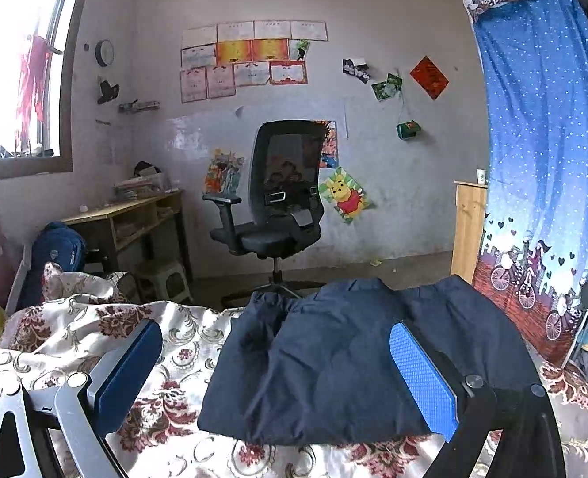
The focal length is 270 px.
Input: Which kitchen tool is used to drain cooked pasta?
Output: A colander
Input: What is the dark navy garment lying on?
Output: A floral-patterned bed cover
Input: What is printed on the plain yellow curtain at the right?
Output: The curtain isn't plain yellow; it's mostly blue with printed bicycles and hearts.
Input: Guess how far point [405, 304] is from the lens. Answer in a sentence.
Output: Point [405, 304] has a depth from the camera of 44.5 cm.
Input: What depth would a depth sensor at the camera report for the black office chair at [276, 207]? Answer in a sentence.
Output: The range from the camera to the black office chair at [276, 207] is 112.6 cm.
Input: Point [383, 158] — depth? Answer in a sentence.
Output: The image puts point [383, 158] at a depth of 195.8 cm.
Input: In terms of depth, which comes first from the camera: the dark navy garment at [330, 357] or the wooden desk at [131, 220]? Answer in a sentence.
Output: The dark navy garment at [330, 357] and the wooden desk at [131, 220] differ in depth, and the closer of them is the dark navy garment.
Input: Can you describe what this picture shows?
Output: A dark garment is spread out on a patterned cover between two gripper arms, in a room with an office chair, a desk, a blue curtain and papers on the wall.
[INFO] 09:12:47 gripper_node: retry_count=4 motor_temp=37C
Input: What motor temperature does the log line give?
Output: The log line gives a motor temperature of 37C.
